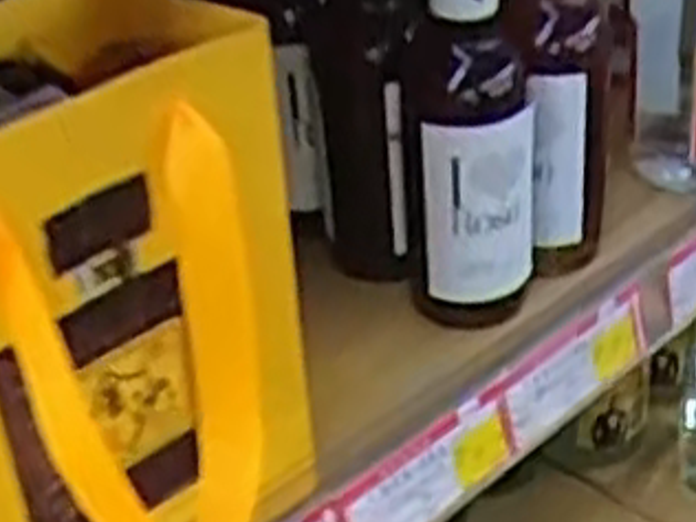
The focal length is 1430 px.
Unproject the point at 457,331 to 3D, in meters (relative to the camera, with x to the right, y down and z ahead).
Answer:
(0.046, 0.029, 0.599)

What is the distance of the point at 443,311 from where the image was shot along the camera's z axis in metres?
0.603

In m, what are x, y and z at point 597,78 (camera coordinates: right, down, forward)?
(0.110, -0.081, 0.631)

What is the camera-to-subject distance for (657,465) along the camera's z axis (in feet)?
3.148

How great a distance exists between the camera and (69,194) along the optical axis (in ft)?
1.337

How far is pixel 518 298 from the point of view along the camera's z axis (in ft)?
2.013

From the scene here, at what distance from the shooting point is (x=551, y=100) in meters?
0.599

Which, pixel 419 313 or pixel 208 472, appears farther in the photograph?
pixel 419 313

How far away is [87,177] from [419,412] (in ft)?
0.653

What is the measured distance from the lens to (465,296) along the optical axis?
59.6 cm

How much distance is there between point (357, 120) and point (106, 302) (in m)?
0.210

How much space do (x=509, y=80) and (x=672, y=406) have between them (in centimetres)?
49.3

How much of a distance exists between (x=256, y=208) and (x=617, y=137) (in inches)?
11.83

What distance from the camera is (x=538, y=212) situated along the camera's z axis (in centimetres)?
60.8

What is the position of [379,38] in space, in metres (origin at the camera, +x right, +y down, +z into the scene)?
(0.014, -0.089, 0.586)

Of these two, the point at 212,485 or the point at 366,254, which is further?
the point at 366,254

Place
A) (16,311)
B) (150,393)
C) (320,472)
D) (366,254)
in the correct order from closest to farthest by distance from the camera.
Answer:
(16,311), (150,393), (320,472), (366,254)

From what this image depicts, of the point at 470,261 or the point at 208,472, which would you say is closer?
the point at 208,472

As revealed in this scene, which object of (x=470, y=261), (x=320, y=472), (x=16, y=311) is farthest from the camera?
(x=470, y=261)

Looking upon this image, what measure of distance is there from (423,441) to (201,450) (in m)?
0.115

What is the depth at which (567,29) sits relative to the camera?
580mm

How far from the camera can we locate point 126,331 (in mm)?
432

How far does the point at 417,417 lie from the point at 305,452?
0.198 feet
